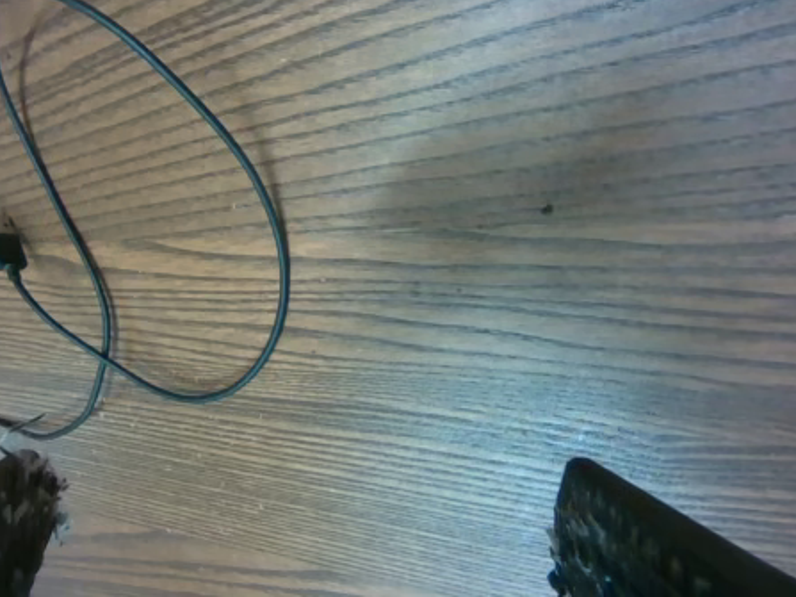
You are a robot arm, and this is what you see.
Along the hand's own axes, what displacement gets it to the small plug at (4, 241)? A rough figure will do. It's 0.15 meters to the left, 0.03 meters down and 0.19 meters forward.
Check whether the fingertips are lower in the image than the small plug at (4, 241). Yes.
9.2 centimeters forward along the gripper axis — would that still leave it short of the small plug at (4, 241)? Yes.
